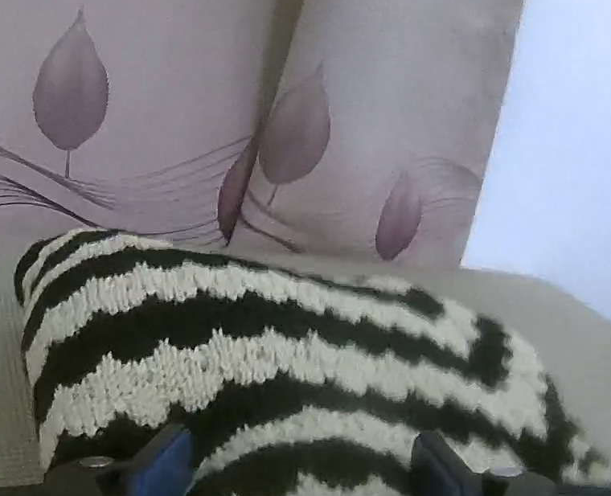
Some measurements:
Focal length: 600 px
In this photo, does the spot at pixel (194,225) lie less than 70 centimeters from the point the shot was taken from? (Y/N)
Y
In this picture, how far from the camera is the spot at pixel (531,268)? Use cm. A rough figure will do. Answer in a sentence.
The spot at pixel (531,268) is at a depth of 67 centimeters.
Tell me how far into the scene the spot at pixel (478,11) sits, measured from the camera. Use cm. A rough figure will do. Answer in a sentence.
The camera is separated from the spot at pixel (478,11) by 47 centimeters.
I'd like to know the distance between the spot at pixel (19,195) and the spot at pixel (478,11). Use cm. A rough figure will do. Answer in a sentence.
The real-world distance between the spot at pixel (19,195) and the spot at pixel (478,11) is approximately 39 centimeters.
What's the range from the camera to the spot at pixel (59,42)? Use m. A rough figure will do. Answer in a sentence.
The estimated depth of the spot at pixel (59,42) from the camera is 0.35 meters.
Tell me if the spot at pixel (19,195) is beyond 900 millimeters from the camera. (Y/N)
N
